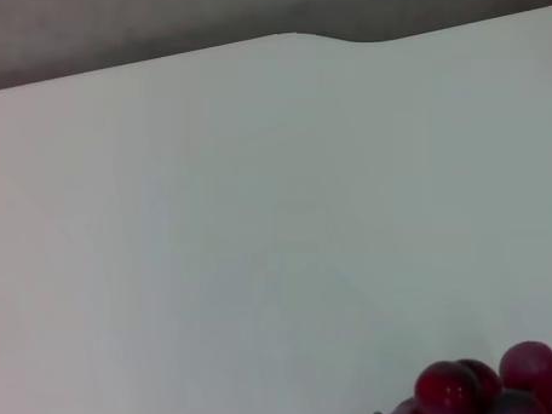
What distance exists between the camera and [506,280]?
1.322ft

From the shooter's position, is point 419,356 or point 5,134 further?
point 5,134

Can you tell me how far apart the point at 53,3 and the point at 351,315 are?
299 mm

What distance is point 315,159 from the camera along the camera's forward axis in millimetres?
470

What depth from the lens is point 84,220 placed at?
1.526 ft

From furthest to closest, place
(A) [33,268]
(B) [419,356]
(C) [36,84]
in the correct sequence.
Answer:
(C) [36,84], (A) [33,268], (B) [419,356]

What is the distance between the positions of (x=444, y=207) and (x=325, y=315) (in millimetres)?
100

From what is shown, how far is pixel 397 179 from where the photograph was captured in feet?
1.484

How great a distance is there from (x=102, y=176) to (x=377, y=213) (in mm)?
180

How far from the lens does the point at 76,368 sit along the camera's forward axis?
1.333 feet

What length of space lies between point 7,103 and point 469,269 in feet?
1.103

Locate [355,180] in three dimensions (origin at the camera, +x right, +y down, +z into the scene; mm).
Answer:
(49, -16, 456)

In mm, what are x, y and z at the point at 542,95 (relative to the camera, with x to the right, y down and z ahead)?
(173, -72, 476)

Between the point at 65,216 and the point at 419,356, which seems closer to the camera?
the point at 419,356

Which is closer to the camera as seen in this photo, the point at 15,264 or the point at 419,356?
the point at 419,356

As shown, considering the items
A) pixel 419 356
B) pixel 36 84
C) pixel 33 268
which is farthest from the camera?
pixel 36 84

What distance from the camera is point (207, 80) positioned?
521 mm

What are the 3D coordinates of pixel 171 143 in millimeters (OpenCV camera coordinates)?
(-69, -42, 493)

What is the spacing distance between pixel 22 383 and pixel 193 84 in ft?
0.750

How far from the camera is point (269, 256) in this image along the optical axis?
0.432 meters

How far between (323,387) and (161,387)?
0.087m

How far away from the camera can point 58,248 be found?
1.494 ft

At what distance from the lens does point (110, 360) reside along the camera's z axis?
40.7cm
